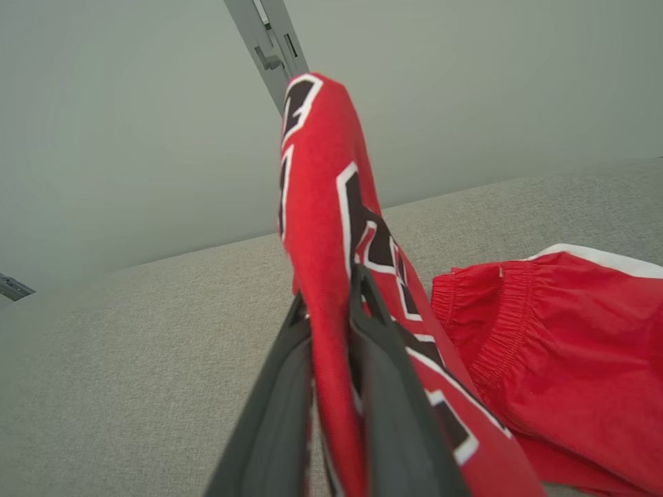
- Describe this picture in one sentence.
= A dark gripper holds up a piece of red fabric with black and white lettering, while another red garment lies on a grey textured surface.
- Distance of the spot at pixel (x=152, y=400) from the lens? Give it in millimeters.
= 303
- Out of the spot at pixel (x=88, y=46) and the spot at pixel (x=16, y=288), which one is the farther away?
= spot at pixel (x=16, y=288)
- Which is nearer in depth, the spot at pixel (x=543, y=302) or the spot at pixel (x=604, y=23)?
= spot at pixel (x=543, y=302)
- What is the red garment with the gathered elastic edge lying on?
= It is lying on a grey textured surface.
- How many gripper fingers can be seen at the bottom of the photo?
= There are two gripper fingers.
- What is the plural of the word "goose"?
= Geese
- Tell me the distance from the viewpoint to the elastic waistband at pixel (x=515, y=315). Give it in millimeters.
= 197
